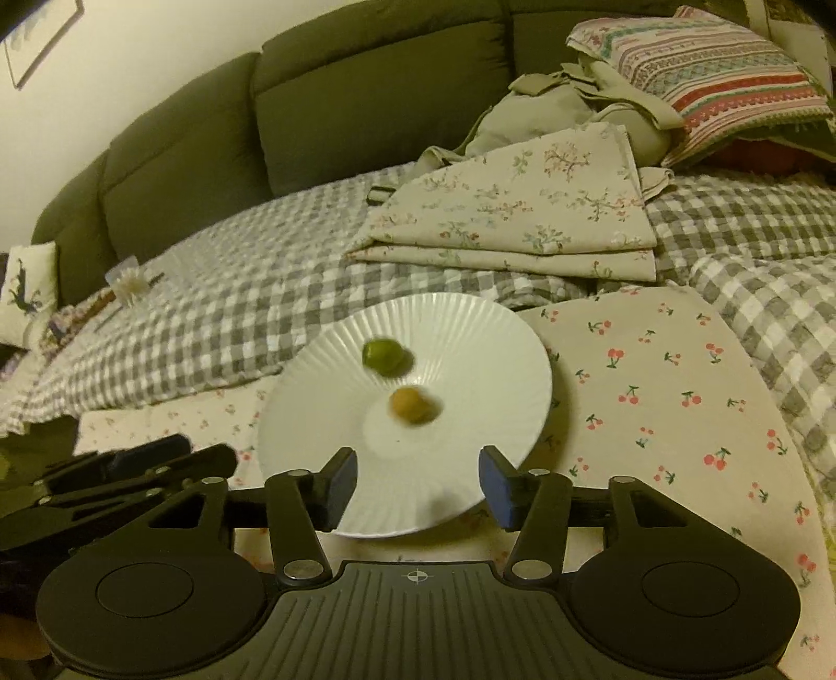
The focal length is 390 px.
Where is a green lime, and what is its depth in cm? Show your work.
Position in the image: (384, 355)
Endpoints: (364, 345), (402, 364)
Size in the image = √((402 − 364)² + (364 − 345)²) = 42 px
True size ≈ 3.4 cm
Depth = focal length × true size / size in the image = 390 × 3.4 / 42 = 31.6 cm
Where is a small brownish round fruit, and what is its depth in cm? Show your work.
Position in the image: (410, 405)
Endpoints: (395, 390), (428, 421)
Size in the image = √((428 − 395)² + (421 − 390)²) = 45 px
True size ≈ 3.3 cm
Depth = focal length × true size / size in the image = 390 × 3.3 / 45 = 28.6 cm
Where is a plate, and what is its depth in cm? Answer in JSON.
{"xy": [480, 360], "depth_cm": 28.5}
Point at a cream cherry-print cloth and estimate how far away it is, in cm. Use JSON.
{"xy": [660, 397], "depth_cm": 22.1}
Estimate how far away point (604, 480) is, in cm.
20.6
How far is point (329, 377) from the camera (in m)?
0.32
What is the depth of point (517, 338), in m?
0.27
